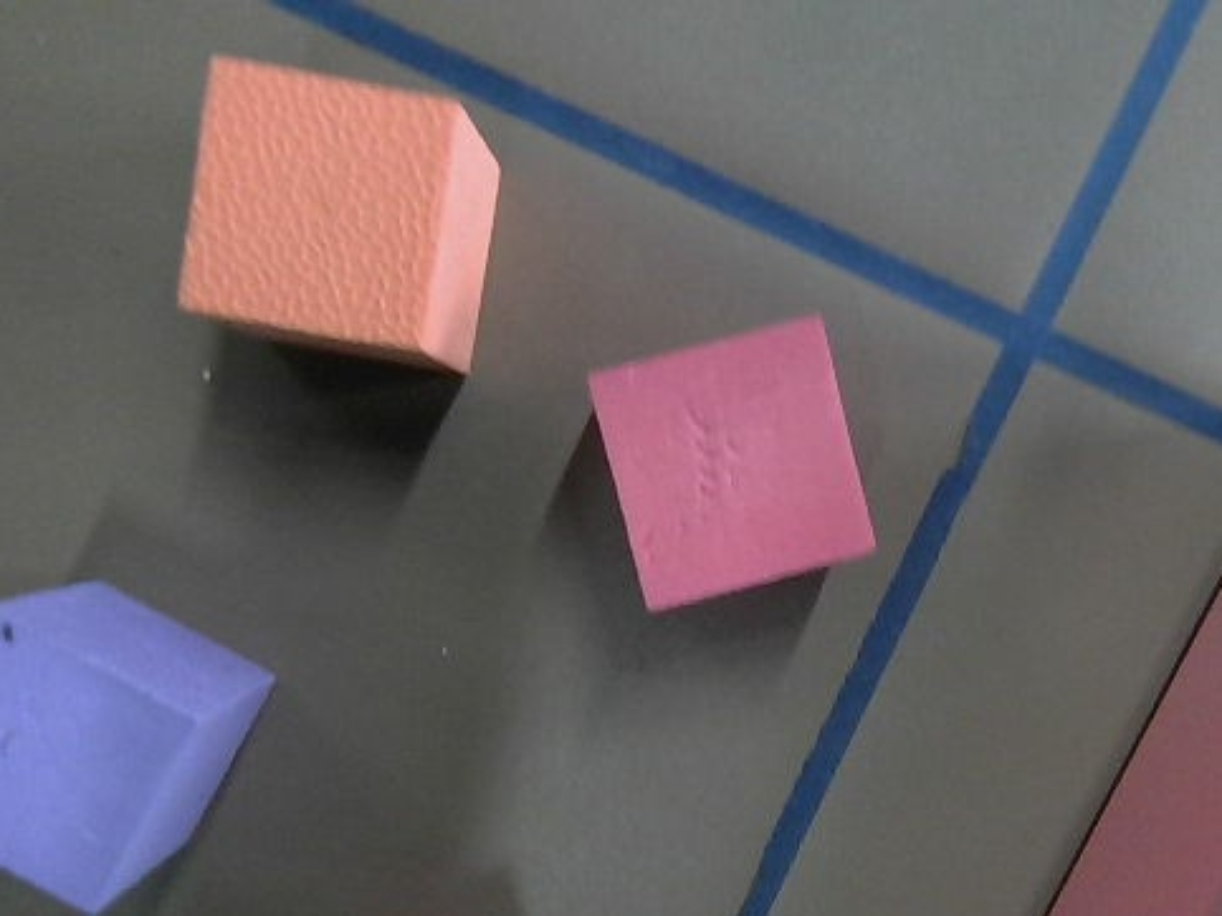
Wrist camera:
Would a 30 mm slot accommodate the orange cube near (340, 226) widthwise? no
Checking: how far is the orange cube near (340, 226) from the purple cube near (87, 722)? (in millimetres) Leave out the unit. 137
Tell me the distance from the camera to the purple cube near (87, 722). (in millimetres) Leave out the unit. 291
